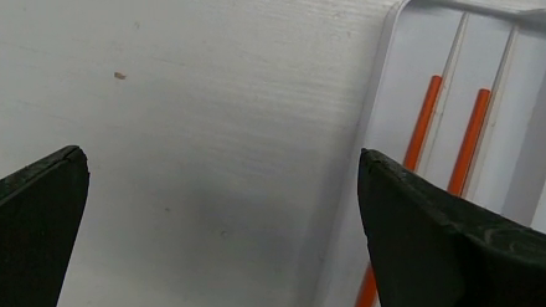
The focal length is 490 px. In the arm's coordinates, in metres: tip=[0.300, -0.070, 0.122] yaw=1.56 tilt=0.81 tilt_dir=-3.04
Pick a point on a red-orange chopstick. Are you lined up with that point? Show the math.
Red-orange chopstick: pixel (366, 297)
Going straight down, the gripper lands at: (255, 118)
Gap right in the picture ≈ 0.060 m
Gap up in the picture ≈ -0.094 m
Picture right, in the arm's axes = (cos(yaw), sin(yaw)) = (cos(1.56), sin(1.56)) = (0.011, 1.000)
Picture up, in the arm's axes = (-sin(yaw), cos(yaw)) = (-1.000, 0.011)
Move = gap right × picture right + gap up × picture up = 0.060 × (0.011, 1.000) + (-0.094) × (-1.000, 0.011) = (0.095, 0.059) m
Goal = tip + move = (0.300, -0.070) + (0.095, 0.059) = (0.395, -0.011) m
Distance to move = √(0.095² + 0.059²) = 0.112 m
Lined up (within 0.02 m)? 0.112 ≥ 0.02, so no
